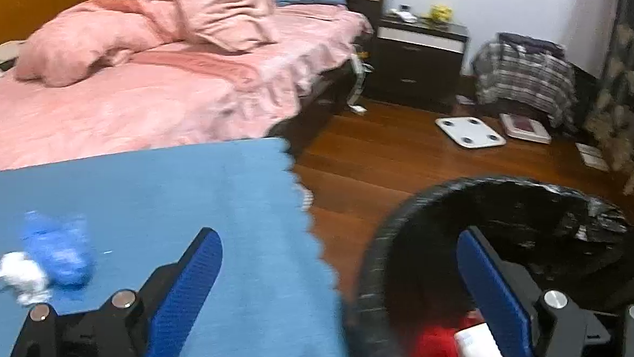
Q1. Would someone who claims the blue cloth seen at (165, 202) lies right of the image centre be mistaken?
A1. Yes.

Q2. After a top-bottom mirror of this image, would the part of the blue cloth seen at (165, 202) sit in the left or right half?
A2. Left.

